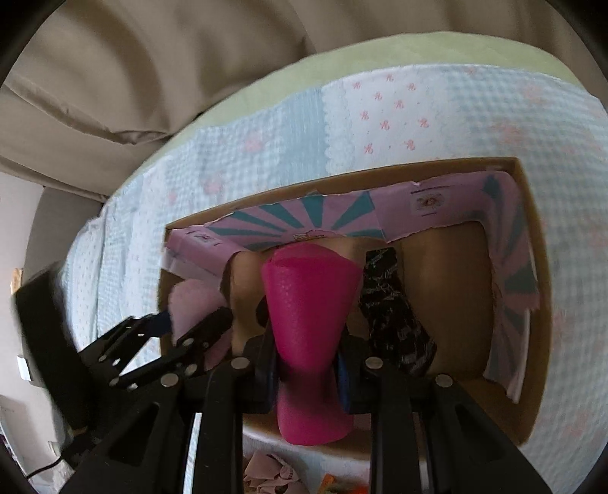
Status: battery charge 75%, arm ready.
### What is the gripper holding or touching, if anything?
A bright pink object

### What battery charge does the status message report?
The status message reports a battery charge of 75%.

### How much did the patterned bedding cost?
I can't tell what the bedding cost from a photo.

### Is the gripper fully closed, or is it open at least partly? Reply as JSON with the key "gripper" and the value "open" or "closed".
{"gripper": "open"}

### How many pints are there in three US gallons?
There are 24 US pints in three US gallons.

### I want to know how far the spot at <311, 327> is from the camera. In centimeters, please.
8.2 cm

